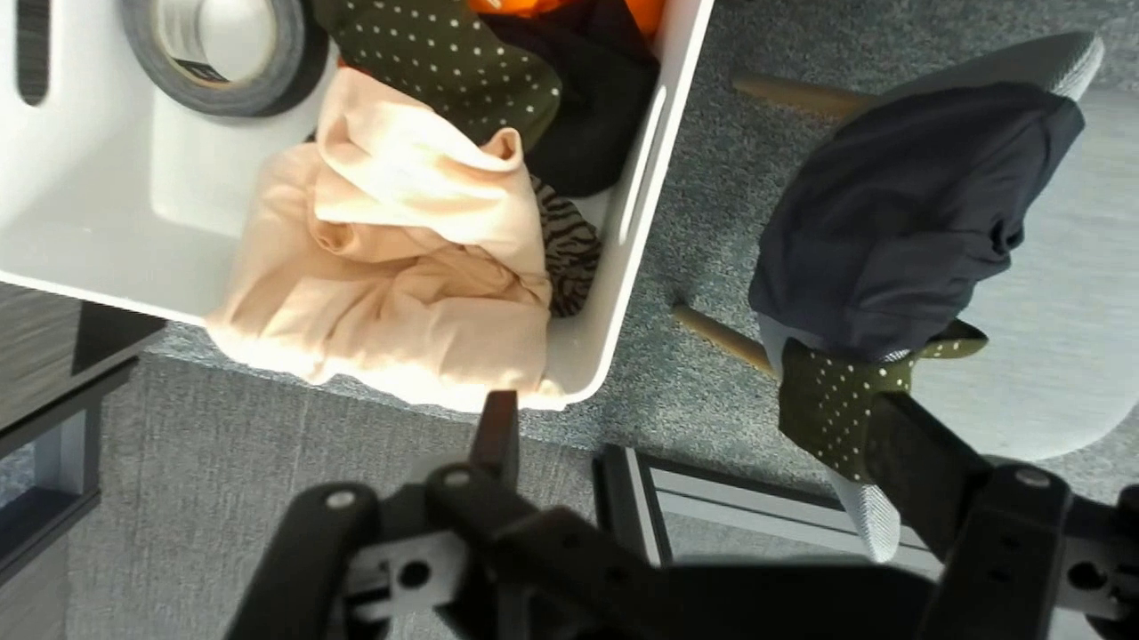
**Question:** Any idea how wide the clothing @ (x=389, y=285) is? Use a full sentence.
**Answer:** The physical width of the clothing @ (x=389, y=285) comes out to 8.1 inches.

**Question:** Depth reading at the clothing @ (x=389, y=285)? Use a full sentence.
**Answer:** In camera coordinates, the clothing @ (x=389, y=285) has a depth of 17.3 inches.

**Question:** I want to know how far the dotted cloth @ (x=828, y=388) is from the camera. Use a full sentence.
**Answer:** The distance between the camera and the dotted cloth @ (x=828, y=388) comes out to 18.0 inches.

